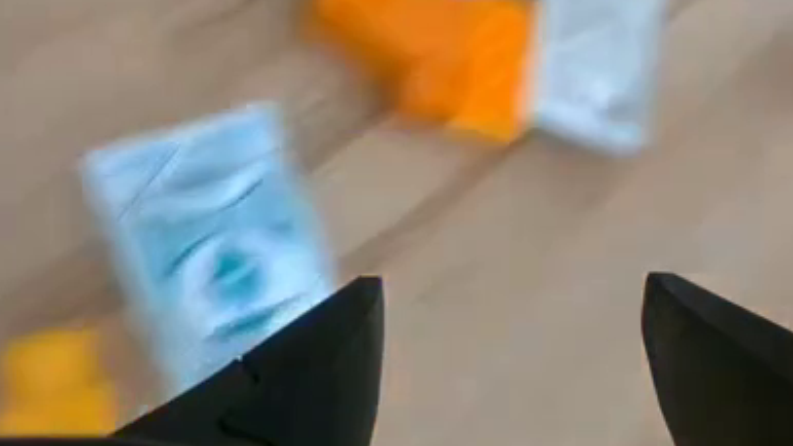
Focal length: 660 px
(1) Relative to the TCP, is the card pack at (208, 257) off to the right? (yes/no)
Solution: No
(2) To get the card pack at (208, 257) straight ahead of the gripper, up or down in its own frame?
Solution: You'd move down.
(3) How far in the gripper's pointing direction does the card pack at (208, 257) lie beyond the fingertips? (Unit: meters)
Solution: The card pack at (208, 257) is 0.109 m ahead.
